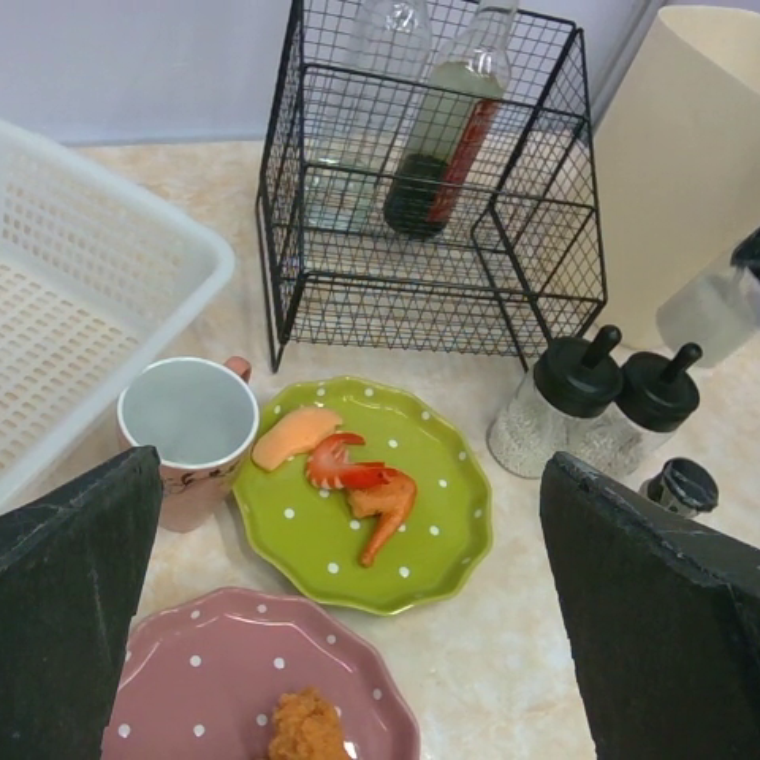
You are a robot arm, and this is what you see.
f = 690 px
Taking x as the pixel column, increasing rightward, which object would argmin over x return: the mug or the black cap at (577, 376)? Answer in JSON.
=> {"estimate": "the mug"}
In a left-right flipped copy of this picture, which side would the mug be on relative to the black cap at (577, 376), right or left? Answer in JSON.
=> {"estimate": "right"}
